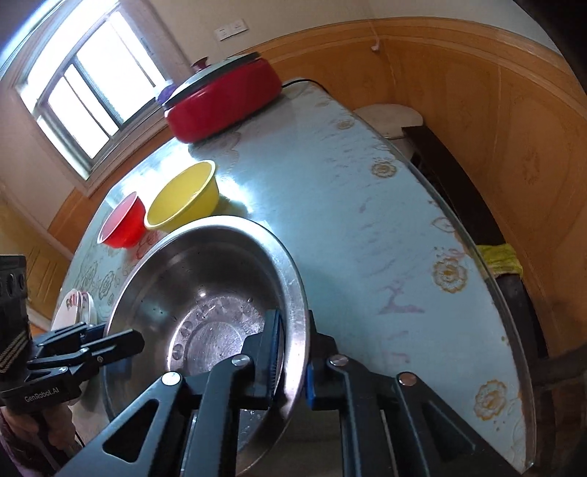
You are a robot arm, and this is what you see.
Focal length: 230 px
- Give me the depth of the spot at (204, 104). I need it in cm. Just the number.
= 39.7
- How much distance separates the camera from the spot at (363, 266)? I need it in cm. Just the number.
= 15.9
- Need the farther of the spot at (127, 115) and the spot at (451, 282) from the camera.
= spot at (127, 115)
